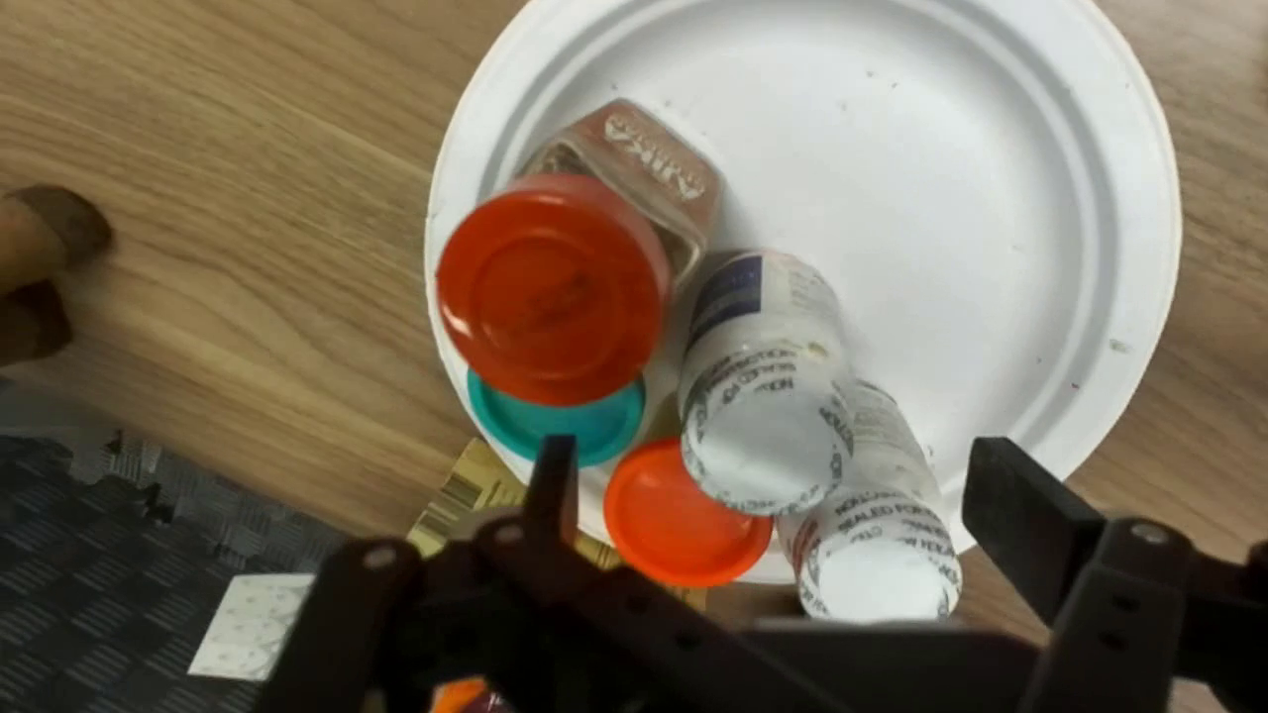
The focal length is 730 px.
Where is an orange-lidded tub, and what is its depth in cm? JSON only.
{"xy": [683, 526], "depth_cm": 21.8}
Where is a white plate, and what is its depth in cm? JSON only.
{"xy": [980, 198], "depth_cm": 21.4}
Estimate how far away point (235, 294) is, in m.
0.273
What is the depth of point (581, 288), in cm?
13.1
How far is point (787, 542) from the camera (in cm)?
19.9
